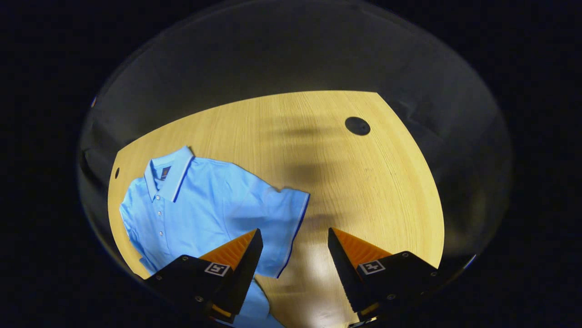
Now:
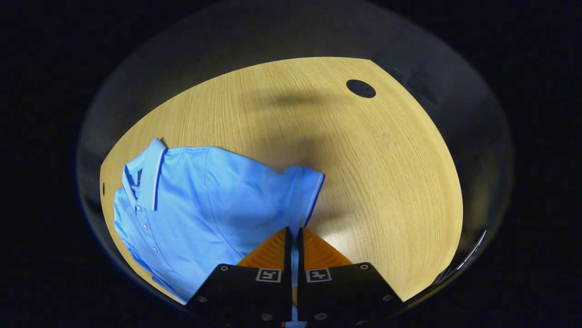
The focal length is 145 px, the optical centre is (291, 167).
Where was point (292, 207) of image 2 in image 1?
[284, 217]
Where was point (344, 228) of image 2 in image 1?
[317, 237]
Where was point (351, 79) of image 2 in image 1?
[351, 116]
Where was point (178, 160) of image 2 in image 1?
[203, 167]
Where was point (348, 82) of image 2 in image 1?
[347, 119]
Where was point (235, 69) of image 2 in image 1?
[257, 96]
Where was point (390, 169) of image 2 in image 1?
[365, 197]
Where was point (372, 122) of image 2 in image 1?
[359, 157]
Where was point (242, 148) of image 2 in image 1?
[253, 168]
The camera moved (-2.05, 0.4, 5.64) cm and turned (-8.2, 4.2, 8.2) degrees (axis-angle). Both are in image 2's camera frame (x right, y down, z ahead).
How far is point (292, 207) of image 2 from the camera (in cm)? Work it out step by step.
In image 1: (284, 217)
Lens distortion: too large to triangulate
Depth by eye ≈ 14.0 cm
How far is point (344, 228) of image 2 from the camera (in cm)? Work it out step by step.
In image 1: (317, 237)
Lens distortion: too large to triangulate
Depth by eye ≈ 13.4 cm
